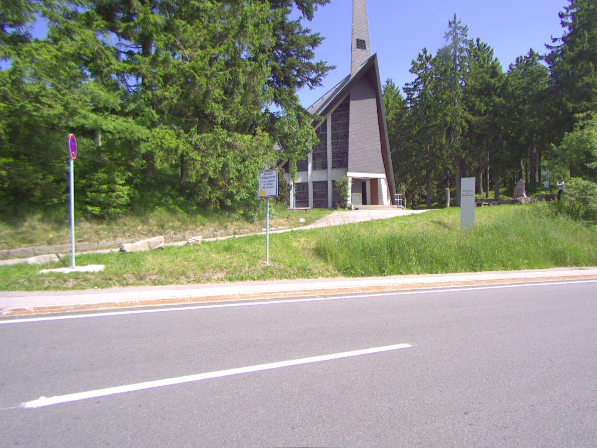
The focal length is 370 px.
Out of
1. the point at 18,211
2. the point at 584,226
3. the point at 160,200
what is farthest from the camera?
the point at 584,226

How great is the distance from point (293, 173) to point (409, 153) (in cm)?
2036

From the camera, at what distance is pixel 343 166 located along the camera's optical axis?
3426 centimetres

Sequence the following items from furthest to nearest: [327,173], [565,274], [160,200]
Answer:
[327,173]
[160,200]
[565,274]

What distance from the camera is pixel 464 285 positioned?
9.79 m

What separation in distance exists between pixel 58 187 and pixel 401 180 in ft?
156

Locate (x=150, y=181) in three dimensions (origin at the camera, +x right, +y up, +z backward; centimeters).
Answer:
(-699, 193, -1749)

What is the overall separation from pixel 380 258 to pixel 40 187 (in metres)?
13.2

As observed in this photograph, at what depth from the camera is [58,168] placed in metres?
14.1

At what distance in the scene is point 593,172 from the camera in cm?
2411

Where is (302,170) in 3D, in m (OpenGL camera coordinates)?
(0.42, 5.06, -36.01)

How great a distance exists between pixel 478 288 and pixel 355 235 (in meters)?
4.42

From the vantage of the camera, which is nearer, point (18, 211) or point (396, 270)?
point (396, 270)

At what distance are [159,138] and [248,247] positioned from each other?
19.9 ft

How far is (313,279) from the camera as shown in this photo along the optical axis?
9.54 m

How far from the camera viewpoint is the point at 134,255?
1011cm

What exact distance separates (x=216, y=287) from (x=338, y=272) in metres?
4.52

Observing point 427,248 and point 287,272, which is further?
point 427,248

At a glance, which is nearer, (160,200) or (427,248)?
(427,248)

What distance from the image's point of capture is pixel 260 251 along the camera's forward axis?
1157 cm

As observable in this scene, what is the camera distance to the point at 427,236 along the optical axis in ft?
45.8

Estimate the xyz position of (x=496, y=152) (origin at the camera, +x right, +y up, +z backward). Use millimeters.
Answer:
(22929, 7943, -42209)

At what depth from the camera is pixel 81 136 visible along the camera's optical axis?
48.9 ft
